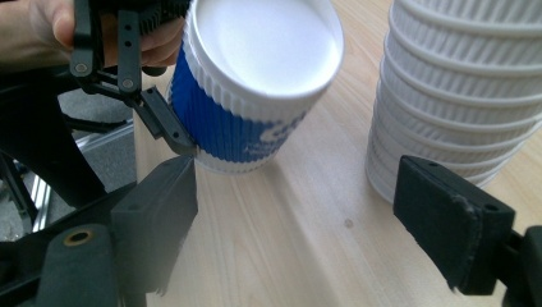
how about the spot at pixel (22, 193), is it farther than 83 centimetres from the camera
Yep.

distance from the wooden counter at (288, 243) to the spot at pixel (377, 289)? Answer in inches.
2.5 inches.

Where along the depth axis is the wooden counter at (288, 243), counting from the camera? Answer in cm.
19.6 centimetres.

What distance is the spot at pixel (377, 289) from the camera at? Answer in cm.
16.9 centimetres.

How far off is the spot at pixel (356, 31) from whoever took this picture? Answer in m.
0.328 metres.

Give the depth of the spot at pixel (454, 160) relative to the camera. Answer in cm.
14.0 centimetres.

